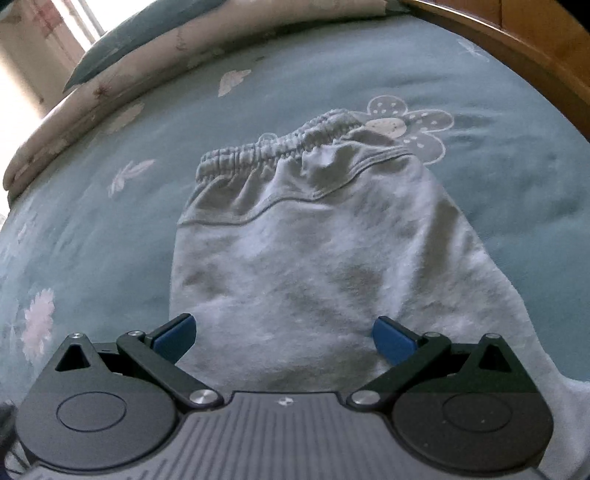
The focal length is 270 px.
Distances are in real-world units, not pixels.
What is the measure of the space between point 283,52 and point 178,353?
0.606 metres

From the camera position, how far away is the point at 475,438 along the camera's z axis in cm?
3.4

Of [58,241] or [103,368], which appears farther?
[58,241]

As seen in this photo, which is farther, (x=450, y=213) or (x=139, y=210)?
(x=139, y=210)

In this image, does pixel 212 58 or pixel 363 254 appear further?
pixel 212 58

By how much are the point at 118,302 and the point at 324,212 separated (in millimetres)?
226

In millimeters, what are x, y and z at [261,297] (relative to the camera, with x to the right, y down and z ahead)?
(-15, 26, 163)

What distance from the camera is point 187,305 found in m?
0.172

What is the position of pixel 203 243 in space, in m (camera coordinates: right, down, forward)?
(-0.060, -0.008, 0.192)

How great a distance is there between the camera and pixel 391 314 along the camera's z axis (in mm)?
132

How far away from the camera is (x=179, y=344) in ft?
0.378

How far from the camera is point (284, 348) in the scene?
142 millimetres

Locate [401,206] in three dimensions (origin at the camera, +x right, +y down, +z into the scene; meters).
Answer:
(0.070, -0.029, 0.158)

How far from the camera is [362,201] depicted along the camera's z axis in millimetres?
174

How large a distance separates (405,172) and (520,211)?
11.2cm

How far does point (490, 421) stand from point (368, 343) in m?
0.094

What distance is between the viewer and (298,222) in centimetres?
18.0

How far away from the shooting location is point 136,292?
0.807ft

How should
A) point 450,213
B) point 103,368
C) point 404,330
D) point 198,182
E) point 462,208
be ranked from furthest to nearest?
point 198,182, point 462,208, point 450,213, point 404,330, point 103,368

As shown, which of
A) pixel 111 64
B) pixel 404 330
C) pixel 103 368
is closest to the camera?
pixel 103 368

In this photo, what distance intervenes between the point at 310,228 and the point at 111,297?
230 mm

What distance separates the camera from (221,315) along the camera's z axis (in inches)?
6.41

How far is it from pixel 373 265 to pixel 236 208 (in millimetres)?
113
